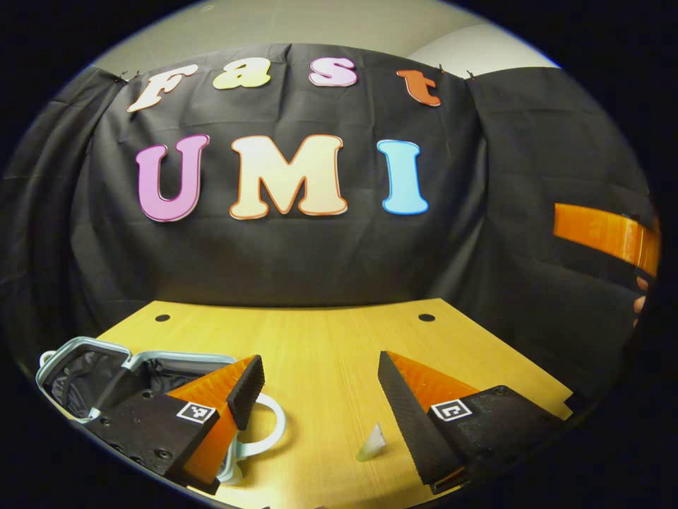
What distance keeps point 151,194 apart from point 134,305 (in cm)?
45.5

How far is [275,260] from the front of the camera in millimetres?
590

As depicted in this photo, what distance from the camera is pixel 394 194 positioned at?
58.1 centimetres

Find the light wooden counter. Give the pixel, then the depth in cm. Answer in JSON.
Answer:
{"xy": [322, 346], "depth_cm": 44.4}

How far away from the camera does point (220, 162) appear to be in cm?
49.4

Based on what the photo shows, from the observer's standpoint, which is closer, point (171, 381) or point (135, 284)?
point (171, 381)

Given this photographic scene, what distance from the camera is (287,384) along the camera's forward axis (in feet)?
1.05

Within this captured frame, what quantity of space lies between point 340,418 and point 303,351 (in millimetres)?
197

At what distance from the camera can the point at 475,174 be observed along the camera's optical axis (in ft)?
1.99

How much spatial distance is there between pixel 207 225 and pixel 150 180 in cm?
25.9

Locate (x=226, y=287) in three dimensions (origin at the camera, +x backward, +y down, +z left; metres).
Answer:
(-0.595, 0.109, 0.327)

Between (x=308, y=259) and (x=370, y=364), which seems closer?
(x=370, y=364)

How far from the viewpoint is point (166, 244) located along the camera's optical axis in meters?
0.53

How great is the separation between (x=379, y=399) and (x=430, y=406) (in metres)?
0.29

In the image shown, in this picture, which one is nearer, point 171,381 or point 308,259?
point 171,381

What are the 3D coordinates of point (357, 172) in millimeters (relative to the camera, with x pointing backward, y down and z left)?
(-554, -244, -52)

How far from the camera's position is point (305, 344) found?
0.45 metres

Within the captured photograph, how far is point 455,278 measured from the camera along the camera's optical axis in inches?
25.90

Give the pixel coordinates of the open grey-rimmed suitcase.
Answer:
[82, 375]
